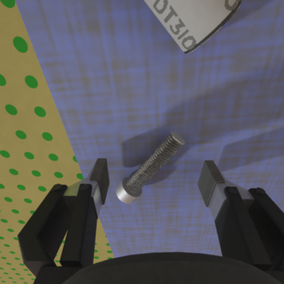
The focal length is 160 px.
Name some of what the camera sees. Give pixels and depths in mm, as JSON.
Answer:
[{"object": "bolt", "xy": [148, 168], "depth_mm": 111}]

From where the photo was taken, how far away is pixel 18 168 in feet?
0.434

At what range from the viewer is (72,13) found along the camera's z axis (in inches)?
3.03

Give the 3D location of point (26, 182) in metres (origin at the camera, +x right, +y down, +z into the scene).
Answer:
(-0.103, 0.036, 0.142)

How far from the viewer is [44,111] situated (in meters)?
0.105

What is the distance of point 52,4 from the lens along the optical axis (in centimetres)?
7.6

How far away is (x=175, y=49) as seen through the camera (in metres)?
0.084

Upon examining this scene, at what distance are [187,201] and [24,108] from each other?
15.0cm

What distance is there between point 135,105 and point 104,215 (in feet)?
0.405

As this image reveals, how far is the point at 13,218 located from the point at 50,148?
0.118m

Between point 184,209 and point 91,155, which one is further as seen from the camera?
point 184,209

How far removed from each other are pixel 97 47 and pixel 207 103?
2.81 inches

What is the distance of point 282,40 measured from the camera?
0.080 m

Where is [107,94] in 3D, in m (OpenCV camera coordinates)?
(-0.021, -0.029, 0.098)

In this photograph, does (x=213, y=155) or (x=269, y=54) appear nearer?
(x=269, y=54)

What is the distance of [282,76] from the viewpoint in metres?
0.089

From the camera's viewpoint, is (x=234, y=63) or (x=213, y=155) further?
(x=213, y=155)

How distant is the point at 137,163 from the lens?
0.413 ft
